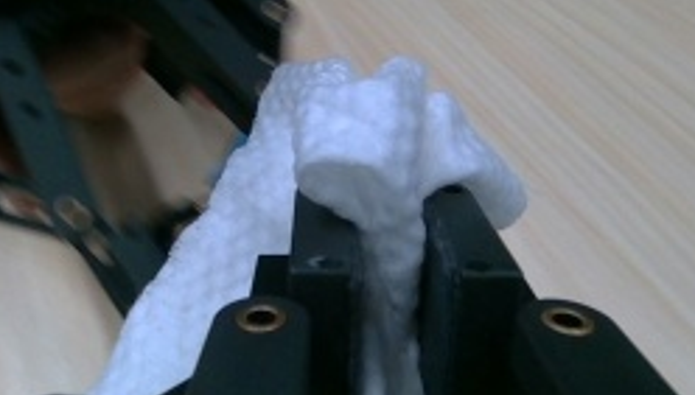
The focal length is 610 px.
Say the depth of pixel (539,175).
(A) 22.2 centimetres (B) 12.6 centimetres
A
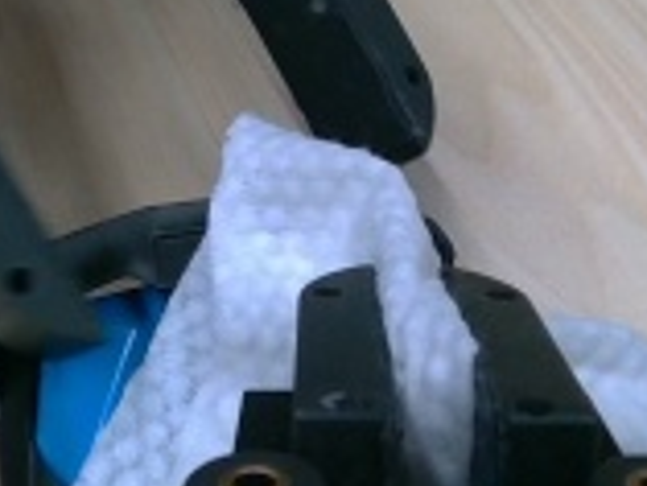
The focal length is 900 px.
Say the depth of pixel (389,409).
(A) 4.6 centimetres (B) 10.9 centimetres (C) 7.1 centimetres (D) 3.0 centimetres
C
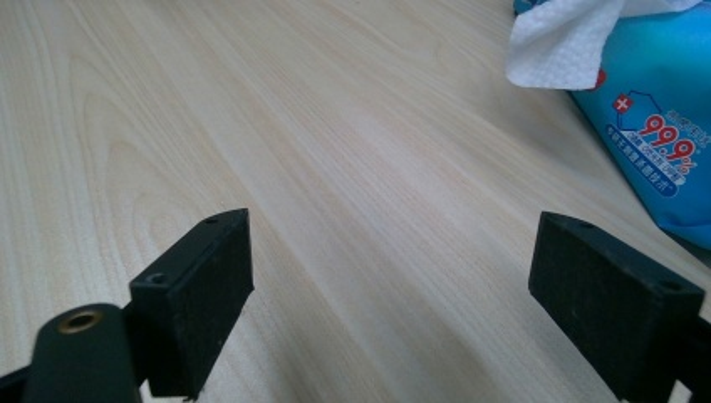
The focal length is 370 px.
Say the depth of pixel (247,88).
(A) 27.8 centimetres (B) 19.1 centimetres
B
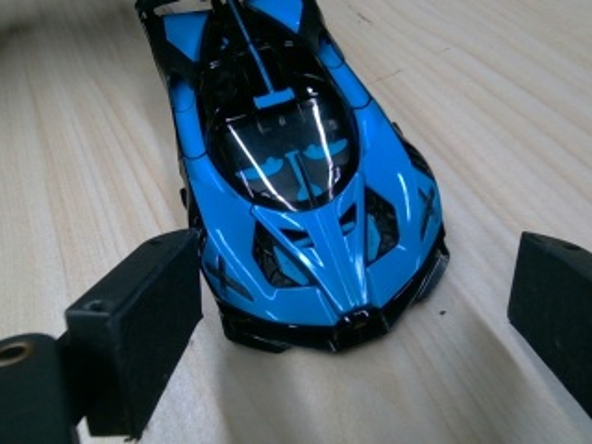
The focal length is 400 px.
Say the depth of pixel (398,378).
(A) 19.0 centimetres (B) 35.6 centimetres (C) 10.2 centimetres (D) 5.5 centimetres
C
